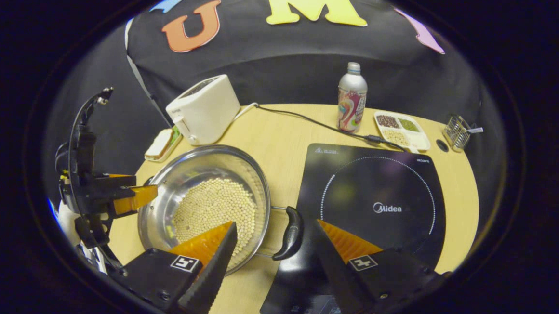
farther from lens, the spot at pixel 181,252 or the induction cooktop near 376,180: The induction cooktop near 376,180
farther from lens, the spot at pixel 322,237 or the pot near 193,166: The pot near 193,166
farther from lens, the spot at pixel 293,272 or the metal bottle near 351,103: The metal bottle near 351,103
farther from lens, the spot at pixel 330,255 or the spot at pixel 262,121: The spot at pixel 262,121
